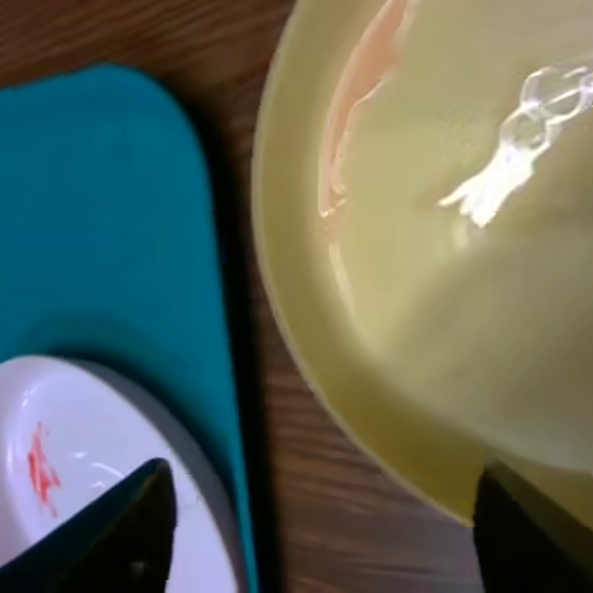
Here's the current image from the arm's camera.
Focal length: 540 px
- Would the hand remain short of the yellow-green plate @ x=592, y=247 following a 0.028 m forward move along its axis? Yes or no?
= Yes
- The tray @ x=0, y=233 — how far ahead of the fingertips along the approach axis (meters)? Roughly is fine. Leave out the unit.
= 0.18
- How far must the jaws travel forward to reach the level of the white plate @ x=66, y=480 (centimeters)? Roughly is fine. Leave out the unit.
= 14
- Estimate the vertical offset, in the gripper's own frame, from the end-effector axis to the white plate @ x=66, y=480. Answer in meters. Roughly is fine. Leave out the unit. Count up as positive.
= -0.14
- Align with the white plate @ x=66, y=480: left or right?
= left
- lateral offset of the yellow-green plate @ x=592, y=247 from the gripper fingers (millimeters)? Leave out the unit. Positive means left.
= -73
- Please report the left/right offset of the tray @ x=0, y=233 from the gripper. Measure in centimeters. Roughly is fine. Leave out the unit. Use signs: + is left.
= +16
